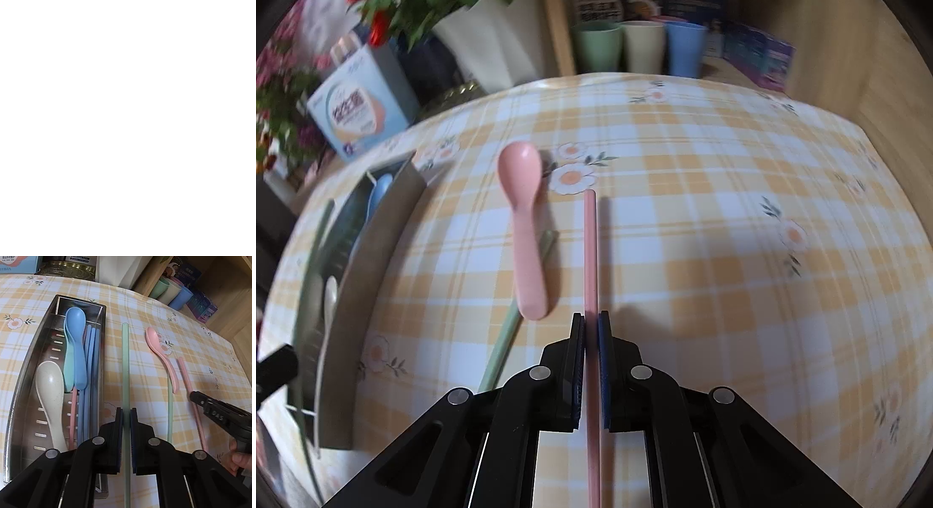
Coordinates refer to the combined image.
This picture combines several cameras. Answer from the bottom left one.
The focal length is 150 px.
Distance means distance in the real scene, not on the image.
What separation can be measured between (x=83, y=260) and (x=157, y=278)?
1.183 feet

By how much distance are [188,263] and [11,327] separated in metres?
0.761

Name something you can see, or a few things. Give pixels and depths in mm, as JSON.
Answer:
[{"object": "steel tray", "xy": [28, 361], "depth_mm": 142}, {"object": "cream spoon", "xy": [49, 396], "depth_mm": 162}, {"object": "blue spoon", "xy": [77, 347], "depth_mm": 198}, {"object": "green chopstick", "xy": [125, 361], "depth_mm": 157}]

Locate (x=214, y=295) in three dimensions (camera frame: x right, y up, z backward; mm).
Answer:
(453, 435, -579)

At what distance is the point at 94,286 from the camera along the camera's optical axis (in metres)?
0.343

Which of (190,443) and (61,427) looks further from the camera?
(190,443)

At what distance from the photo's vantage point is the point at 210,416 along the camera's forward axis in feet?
0.562

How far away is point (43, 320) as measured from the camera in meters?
0.176

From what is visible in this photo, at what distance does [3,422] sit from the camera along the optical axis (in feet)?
0.429

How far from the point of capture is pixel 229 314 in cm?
51.5

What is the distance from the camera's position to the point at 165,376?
281mm

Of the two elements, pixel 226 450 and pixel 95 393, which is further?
pixel 226 450

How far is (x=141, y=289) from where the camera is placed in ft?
1.313

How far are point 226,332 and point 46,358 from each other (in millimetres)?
738

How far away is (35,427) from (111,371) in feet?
0.456

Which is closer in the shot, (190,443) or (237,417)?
(237,417)

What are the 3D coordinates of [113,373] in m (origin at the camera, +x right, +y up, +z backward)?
(-0.019, 0.013, -0.235)

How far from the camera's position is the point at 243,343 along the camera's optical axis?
22.08 inches
